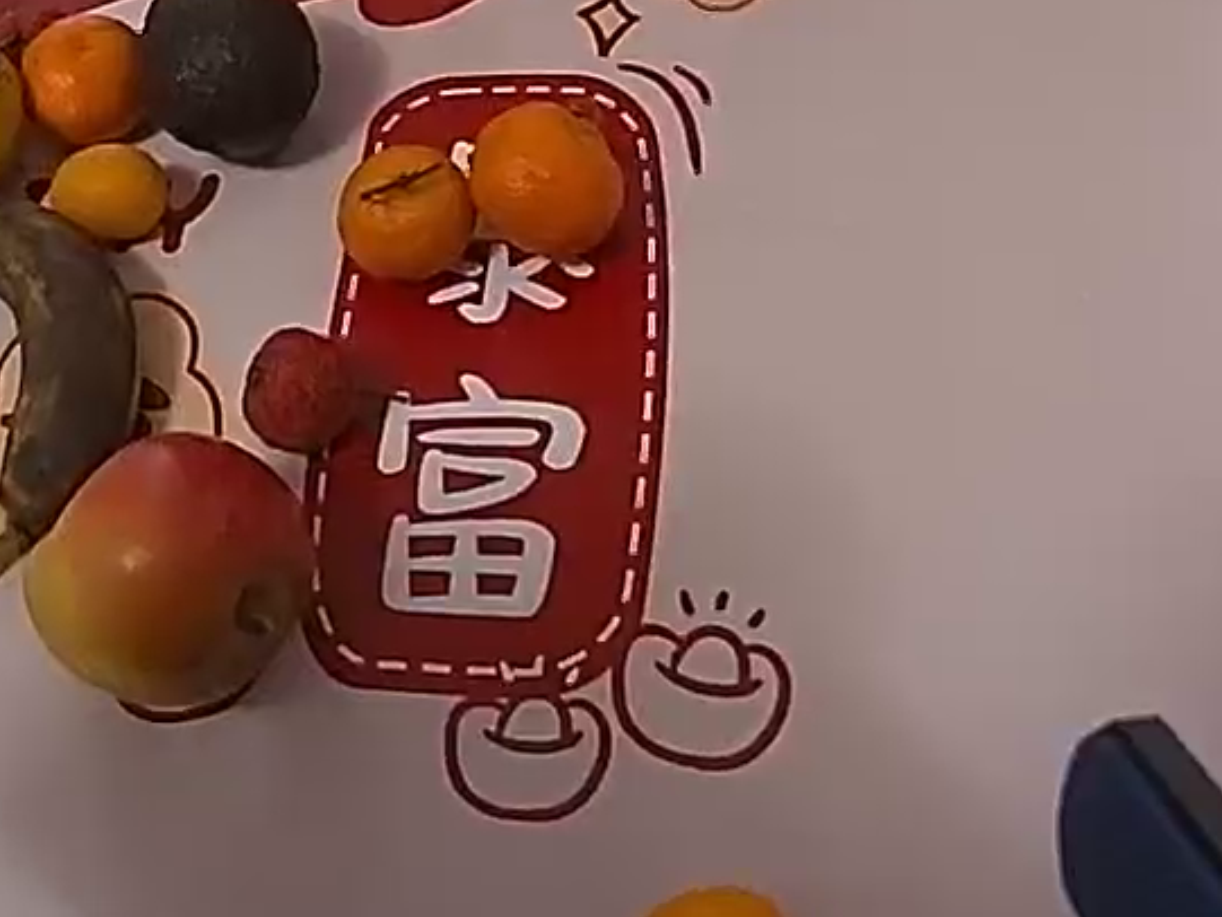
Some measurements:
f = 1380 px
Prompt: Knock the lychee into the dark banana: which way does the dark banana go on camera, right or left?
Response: left

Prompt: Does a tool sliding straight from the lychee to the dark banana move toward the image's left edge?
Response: yes

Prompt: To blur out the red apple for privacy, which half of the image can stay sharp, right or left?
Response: right

